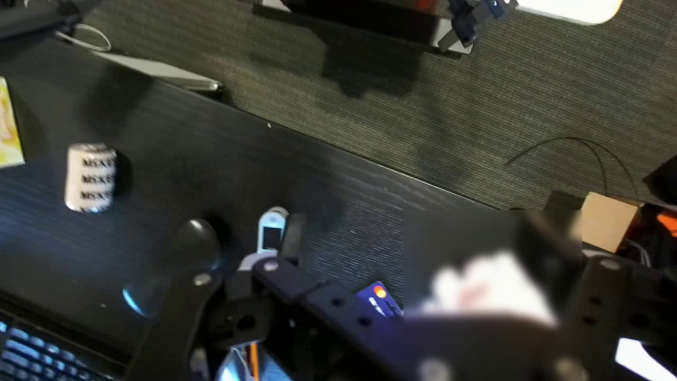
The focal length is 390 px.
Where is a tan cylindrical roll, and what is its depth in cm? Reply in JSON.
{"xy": [90, 175], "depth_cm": 48.2}
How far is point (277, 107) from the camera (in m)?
1.262
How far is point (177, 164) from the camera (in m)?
0.519
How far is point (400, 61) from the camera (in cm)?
118.7
